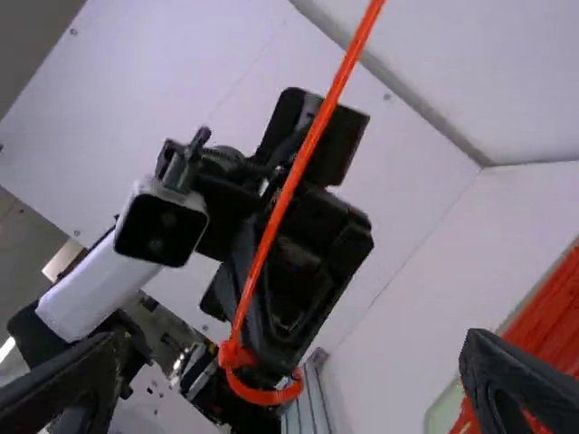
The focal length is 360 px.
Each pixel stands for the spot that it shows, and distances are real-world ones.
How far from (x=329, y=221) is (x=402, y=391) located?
0.515m

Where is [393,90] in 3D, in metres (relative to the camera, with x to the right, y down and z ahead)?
(0.248, -0.316, 0.857)

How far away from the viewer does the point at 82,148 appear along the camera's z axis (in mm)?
835

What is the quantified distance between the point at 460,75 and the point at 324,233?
636 mm

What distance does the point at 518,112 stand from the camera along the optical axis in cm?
64.9

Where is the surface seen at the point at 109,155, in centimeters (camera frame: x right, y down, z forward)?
(-43.0, -15.5, 84.0)

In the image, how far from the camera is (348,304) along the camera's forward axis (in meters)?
0.900

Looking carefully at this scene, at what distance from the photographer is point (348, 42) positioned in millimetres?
831

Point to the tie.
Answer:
(289, 181)

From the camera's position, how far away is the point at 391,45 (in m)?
0.756

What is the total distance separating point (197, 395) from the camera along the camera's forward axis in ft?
5.860

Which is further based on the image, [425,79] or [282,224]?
[425,79]

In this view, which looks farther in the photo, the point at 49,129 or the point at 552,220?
the point at 49,129

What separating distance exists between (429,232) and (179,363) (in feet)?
5.544

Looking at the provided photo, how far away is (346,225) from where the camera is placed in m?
0.198

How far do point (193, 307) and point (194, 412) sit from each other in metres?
0.483

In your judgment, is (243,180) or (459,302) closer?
(243,180)

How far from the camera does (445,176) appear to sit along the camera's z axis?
87.6 centimetres
